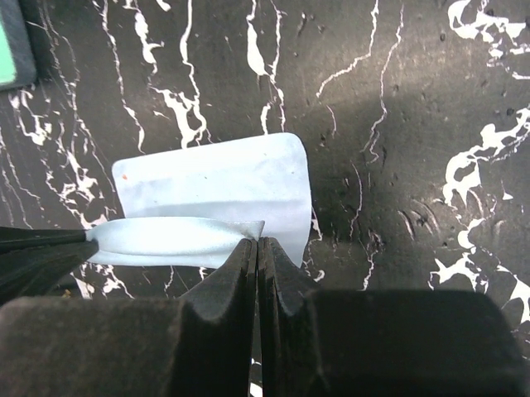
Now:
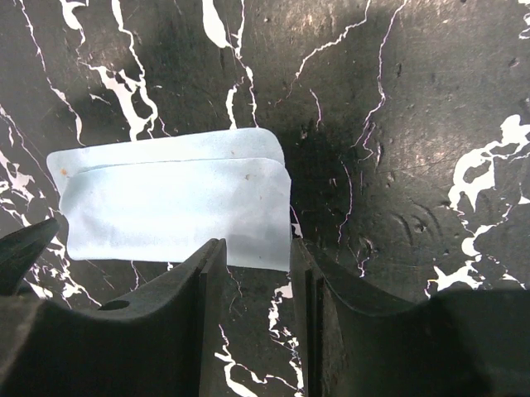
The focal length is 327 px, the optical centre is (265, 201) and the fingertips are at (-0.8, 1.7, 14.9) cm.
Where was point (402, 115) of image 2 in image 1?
[400, 125]
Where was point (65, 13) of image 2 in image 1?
[145, 52]
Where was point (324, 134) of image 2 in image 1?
[338, 141]
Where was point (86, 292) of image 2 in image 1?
[124, 287]
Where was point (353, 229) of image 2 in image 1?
[363, 224]
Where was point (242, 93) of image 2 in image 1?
[274, 109]
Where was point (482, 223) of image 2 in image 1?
[473, 217]
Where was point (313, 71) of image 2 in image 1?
[330, 92]
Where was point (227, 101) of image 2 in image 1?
[261, 115]
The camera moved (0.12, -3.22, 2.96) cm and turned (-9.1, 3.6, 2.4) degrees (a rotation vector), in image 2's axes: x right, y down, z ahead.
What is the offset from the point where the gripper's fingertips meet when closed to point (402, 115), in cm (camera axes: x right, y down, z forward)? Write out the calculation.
Same point in image 1: (400, 125)
Lens distortion: small
Corrected for the turn = (400, 125) rotated by (9.1, -3.6, -2.4) degrees = (378, 65)
Disparity in y = 65 − 115 = -50 px
Pixels from centre = 65 − 201 = -136 px
Depth = (focal length × move down − pixels from centre × move ahead) / disparity = (327 × (-3.22) − (-136) × 2.96) / (-50) = (-1052.94 − (-402.56)) / (-50) = -650.38 / (-50) = 13.0 cm
Right of the camera = (x − centre x) × depth / focal length = (402 − 265) × 13.0 / 327 = 5.4 cm
Down from the camera = (y − centre y) × depth / focal length = (115 − 201) × 13.0 / 327 = -3.4 cm
From the fingertips = (right, down, depth) − fingertips = (5.4, -3.4, 13.0) − (-0.8, 1.7, 14.9) = (6.2, -5.1, -1.9) cm
Between the fingers? no
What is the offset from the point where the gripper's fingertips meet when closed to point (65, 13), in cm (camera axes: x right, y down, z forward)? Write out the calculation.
Same point in image 1: (145, 52)
Lens distortion: small
Corrected for the turn = (145, 52) rotated by (9.1, -3.6, -2.4) degrees = (100, -15)
Disparity in x = 100 − 65 = 35 px
Pixels from centre = 100 − 265 = -165 px
Depth = (focal length × move right − pixels from centre × move ahead) / disparity = (327 × 0.12 − (-165) × 2.96) / 35 = (39.24 − (-488.4)) / 35 = 527.64 / 35 = 15.1 cm
Right of the camera ≈ -9.4 cm
Down from the camera ≈ -8.8 cm
From the fingertips = (right, down, depth) − fingertips = (-9.4, -8.8, 15.1) − (-0.8, 1.7, 14.9) = (-8.6, -10.5, 0.2) cm
Between the fingers? no
